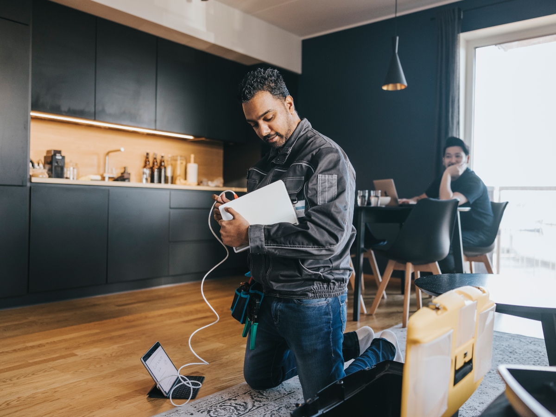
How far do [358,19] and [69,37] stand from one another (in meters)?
2.78

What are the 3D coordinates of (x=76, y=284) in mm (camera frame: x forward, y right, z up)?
(3232, -1480, -560)

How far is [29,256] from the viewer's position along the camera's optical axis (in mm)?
2988

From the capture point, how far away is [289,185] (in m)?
1.43

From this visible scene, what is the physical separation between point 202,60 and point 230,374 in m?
3.30

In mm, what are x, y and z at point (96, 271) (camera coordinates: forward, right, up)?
(3342, -1379, -481)

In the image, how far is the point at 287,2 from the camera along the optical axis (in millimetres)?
4133

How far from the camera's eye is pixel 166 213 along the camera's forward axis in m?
3.81

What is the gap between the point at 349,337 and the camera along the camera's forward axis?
171 cm

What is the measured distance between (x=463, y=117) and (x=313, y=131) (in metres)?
3.19

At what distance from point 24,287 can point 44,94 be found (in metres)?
1.38

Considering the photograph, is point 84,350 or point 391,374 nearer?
point 391,374

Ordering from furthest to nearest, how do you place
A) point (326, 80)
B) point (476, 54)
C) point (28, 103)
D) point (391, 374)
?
point (326, 80), point (476, 54), point (28, 103), point (391, 374)

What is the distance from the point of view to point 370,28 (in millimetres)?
4574

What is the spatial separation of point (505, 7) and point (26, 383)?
4307mm

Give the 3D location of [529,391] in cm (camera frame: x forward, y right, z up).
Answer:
(57, 33, -24)

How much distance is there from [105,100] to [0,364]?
2.25 meters

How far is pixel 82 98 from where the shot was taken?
3.42 metres

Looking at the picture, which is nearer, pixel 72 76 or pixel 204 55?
pixel 72 76

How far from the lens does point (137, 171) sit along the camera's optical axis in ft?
14.1

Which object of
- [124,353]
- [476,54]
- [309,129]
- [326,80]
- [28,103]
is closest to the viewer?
[309,129]

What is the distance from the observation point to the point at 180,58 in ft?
13.6

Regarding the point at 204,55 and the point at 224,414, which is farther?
the point at 204,55
